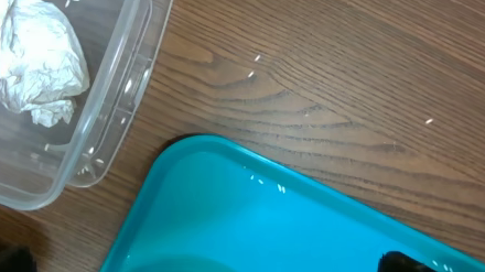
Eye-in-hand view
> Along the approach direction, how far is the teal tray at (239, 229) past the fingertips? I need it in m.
About 0.170 m.
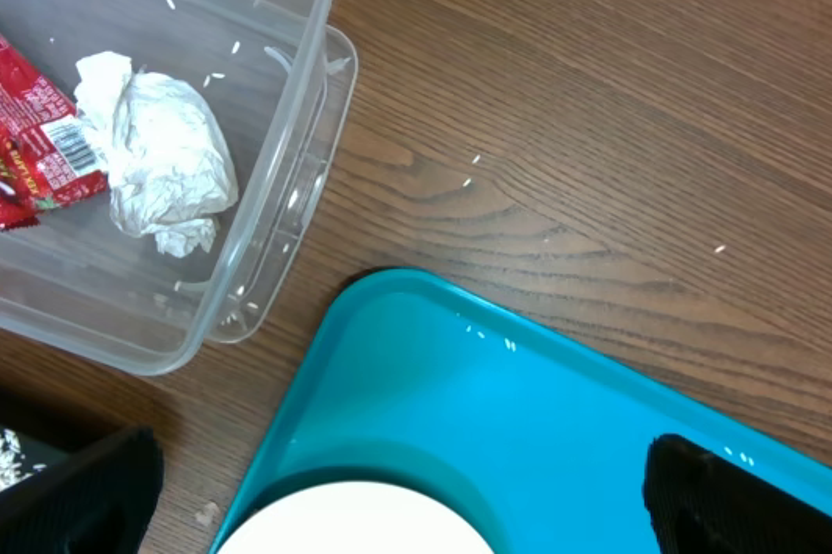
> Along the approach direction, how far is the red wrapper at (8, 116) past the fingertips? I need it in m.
About 0.176 m.
